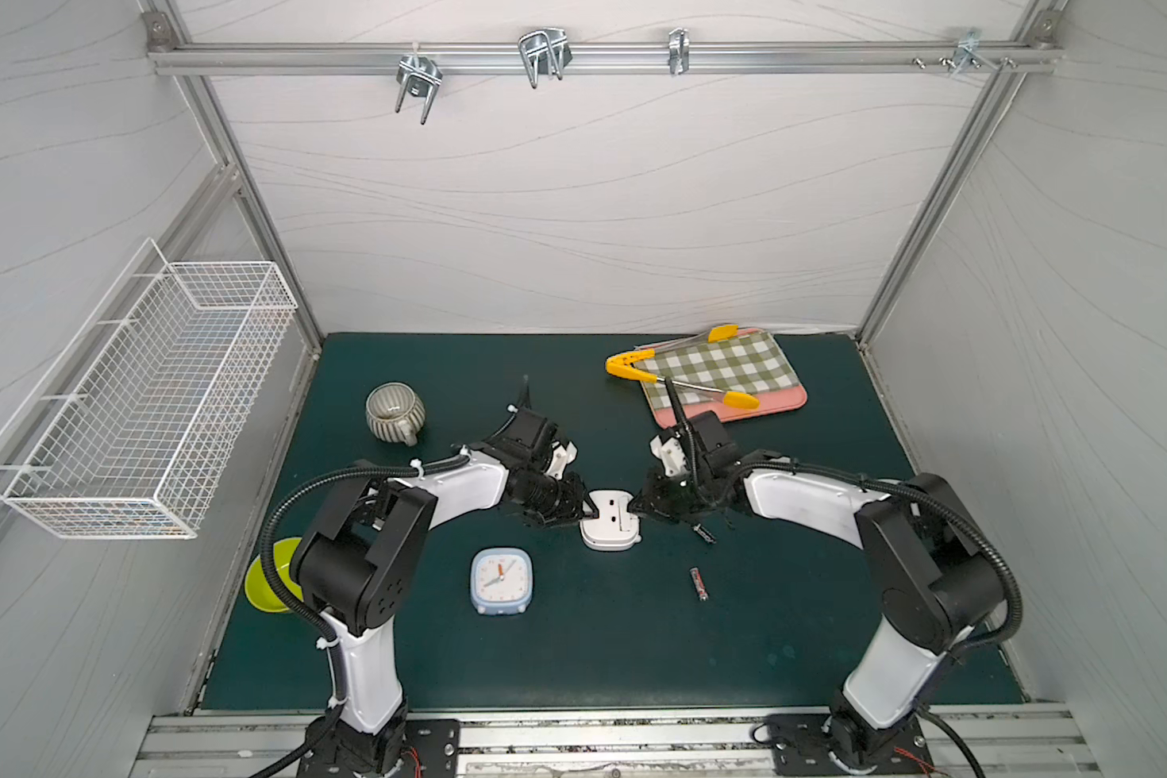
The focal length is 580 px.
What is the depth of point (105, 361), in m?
0.663
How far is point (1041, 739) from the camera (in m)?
0.775
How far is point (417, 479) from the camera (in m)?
0.568
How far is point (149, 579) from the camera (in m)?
0.722
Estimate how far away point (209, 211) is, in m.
0.856
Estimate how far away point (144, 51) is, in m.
0.777
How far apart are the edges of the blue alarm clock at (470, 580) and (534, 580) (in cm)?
9.6
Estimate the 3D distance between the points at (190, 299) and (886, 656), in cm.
96.1
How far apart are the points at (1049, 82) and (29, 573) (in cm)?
140.3
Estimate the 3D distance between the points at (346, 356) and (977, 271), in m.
1.172
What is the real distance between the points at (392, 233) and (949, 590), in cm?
97.5
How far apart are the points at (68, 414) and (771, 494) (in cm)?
76.3
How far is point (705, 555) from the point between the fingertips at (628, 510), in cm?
14.6
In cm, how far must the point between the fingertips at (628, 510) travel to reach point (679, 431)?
20.8
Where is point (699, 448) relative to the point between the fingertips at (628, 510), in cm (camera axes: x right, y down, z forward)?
7.8, -11.7, -16.2
